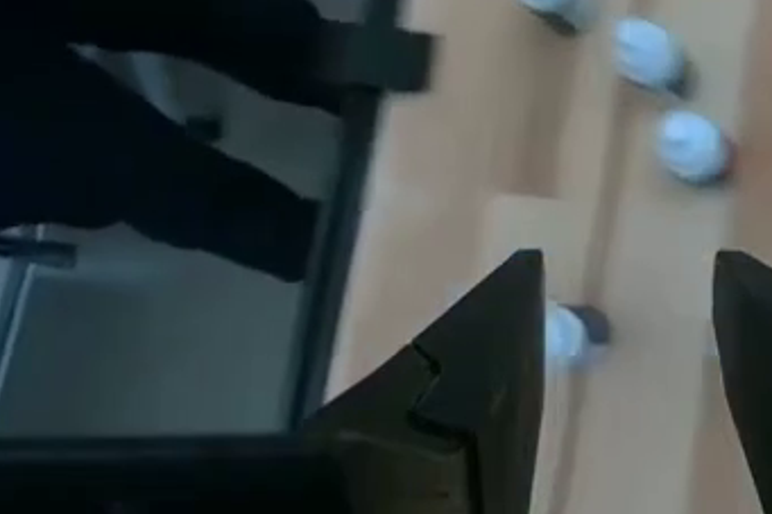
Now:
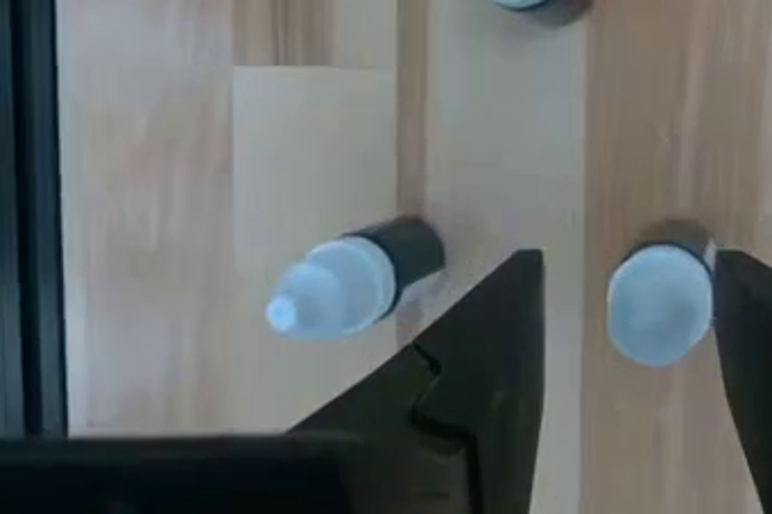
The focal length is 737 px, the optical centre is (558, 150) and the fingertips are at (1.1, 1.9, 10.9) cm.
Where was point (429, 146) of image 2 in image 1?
[610, 259]
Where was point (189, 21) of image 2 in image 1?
[462, 157]
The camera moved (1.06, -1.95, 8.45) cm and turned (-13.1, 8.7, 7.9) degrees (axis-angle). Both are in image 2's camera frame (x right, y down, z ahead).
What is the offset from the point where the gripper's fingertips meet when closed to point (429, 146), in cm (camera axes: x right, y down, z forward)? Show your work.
In image 1: (610, 259)
Lens distortion: small
Corrected for the turn = (610, 259) rotated by (13.1, -8.7, -7.9) degrees = (501, 89)
Shift in x = 501 - 429 = 72 px
Pixels from centre = 501 - 558 = -57 px
Depth = (focal length * move right - pixels from centre * move ahead) / shift = (737 * 1.06 - (-57) * 8.45) / 72 = (781.22 - (-481.65)) / 72 = 1262.87 / 72 = 17.5 cm
Right of the camera = (x - centre x) * depth / focal length = (429 - 558) * 17.5 / 737 = -3.1 cm
Down from the camera = (y - centre y) * depth / focal length = (146 - 150) * 17.5 / 737 = -0.1 cm
Offset = (right, down, depth) - fingertips = (-3.1, -0.1, 17.5) - (1.1, 1.9, 10.9) = (-4.2, -2.0, 6.6) cm
Would closing now pinch that exact spot? no
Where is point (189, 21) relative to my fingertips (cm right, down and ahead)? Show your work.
In image 1: (462, 157)
Lens distortion: small
Corrected for the turn = (462, 157) rotated by (13.1, -8.7, -7.9) degrees = (331, 6)
Shift in x = 331 - 189 = 142 px
Pixels from centre = 331 - 558 = -227 px
Depth = (focal length * move right - pixels from centre * move ahead) / shift = (737 * 1.06 - (-227) * 8.45) / 142 = (781.22 - (-1918.15)) / 142 = 2699.37 / 142 = 19.0 cm
Right of the camera = (x - centre x) * depth / focal length = (189 - 558) * 19.0 / 737 = -9.5 cm
Down from the camera = (y - centre y) * depth / focal length = (21 - 150) * 19.0 / 737 = -3.3 cm
Offset = (right, down, depth) - fingertips = (-9.5, -3.3, 19.0) - (1.1, 1.9, 10.9) = (-10.6, -5.2, 8.1) cm
Would closing now pinch that exact spot? no
